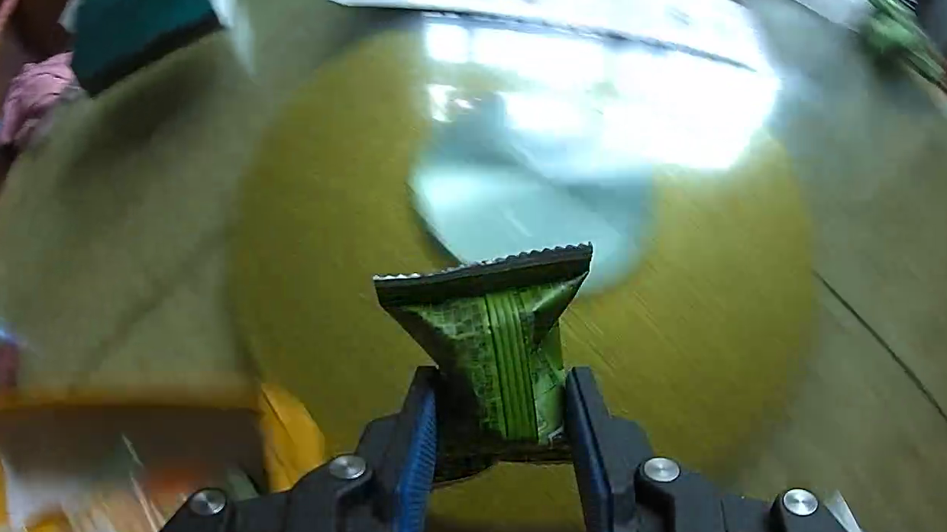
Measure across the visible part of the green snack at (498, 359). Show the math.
Physical size ≈ 4.9 cm
Edge pixels: (482, 261), (515, 462)
Size in pixels = √((515 - 482)² + (462 - 261)²) = 204 px
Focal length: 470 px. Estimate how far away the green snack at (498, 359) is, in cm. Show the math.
Distance from the camera = focal length · physical size / size in pixels = 470 · 4.9 / 204 = 11.3 cm
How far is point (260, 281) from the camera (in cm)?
21.1
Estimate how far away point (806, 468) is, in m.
0.19
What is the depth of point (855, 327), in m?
0.22
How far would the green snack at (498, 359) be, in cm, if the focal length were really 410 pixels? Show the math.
Distance from the camera = focal length · physical size / size in pixels = 410 · 4.9 / 204 = 9.8 cm
